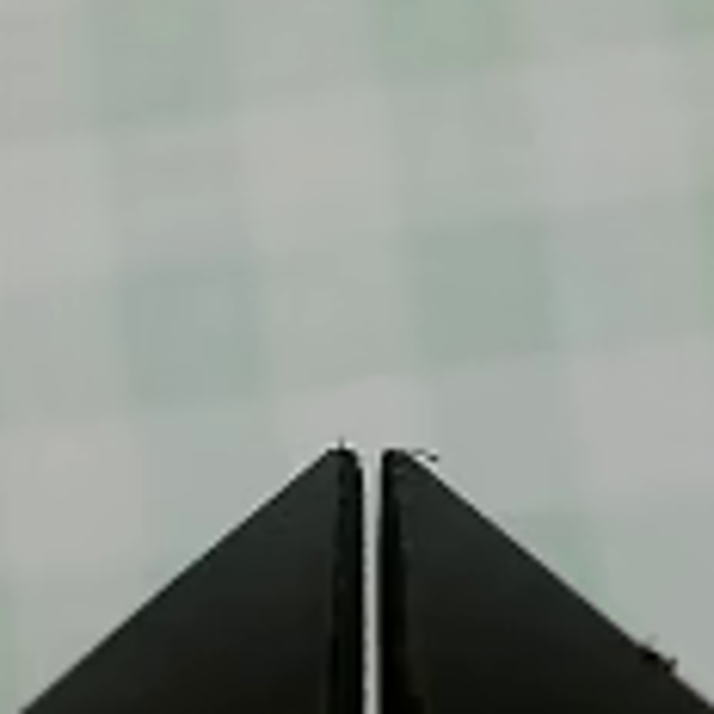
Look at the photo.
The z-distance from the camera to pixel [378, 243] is 15.7 inches.
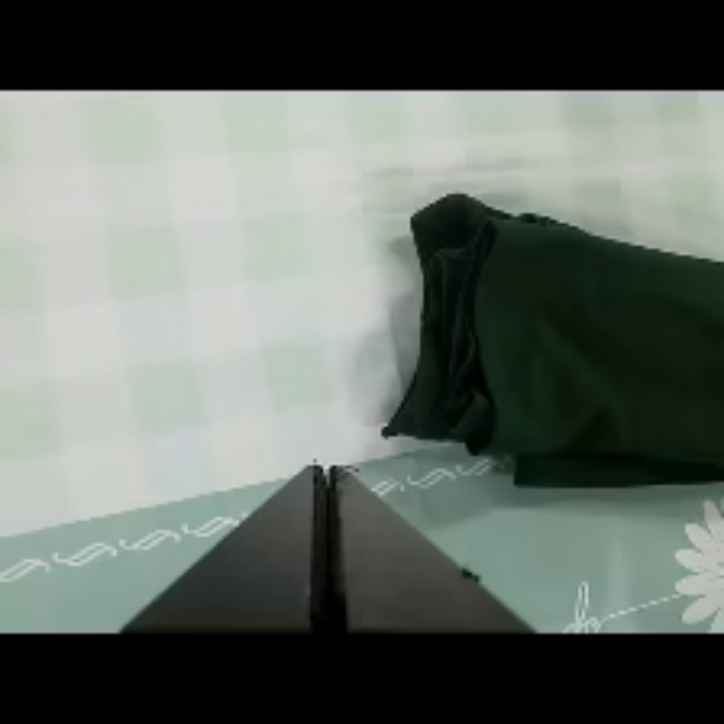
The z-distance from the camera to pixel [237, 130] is 18.3 inches.
